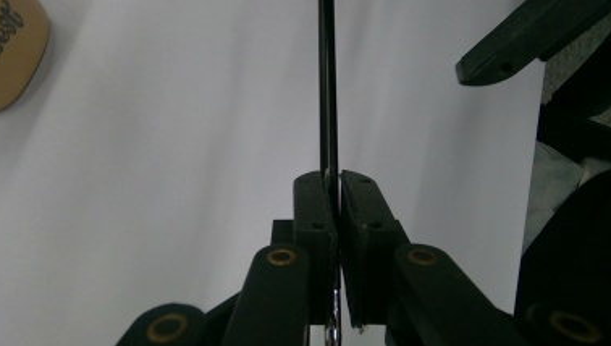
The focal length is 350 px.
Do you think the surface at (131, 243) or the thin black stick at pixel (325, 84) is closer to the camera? thin black stick at pixel (325, 84)
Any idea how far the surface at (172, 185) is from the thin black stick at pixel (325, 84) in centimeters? 12.3
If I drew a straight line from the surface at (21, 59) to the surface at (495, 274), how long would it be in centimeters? 28.3
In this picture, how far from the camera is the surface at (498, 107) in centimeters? 21.1
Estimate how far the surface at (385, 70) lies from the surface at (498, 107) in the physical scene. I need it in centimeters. 7.0
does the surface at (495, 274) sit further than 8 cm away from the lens yes
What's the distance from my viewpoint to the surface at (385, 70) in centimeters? 21.4
